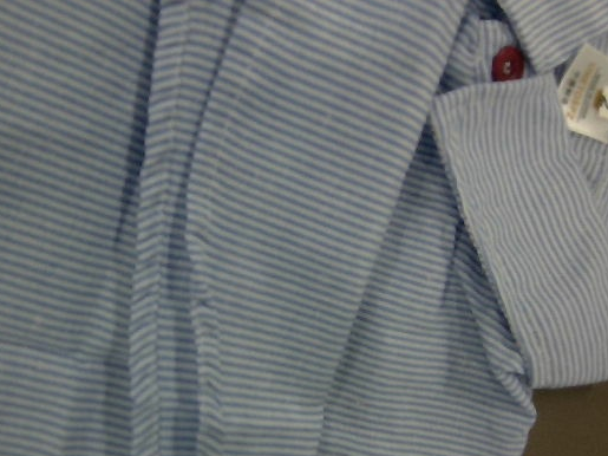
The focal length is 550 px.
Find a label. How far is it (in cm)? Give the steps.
Location: (590, 92)
Opposite edges: (586, 43), (586, 136)
Size in the image = 136 - 43 = 93 px
Physical size ~ 2.9 cm
Depth = focal length * physical size / size in the image = 550 * 2.9 / 93 = 17.2 cm
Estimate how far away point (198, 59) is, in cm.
14.2
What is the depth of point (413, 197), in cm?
16.5
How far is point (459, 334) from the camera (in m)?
0.175
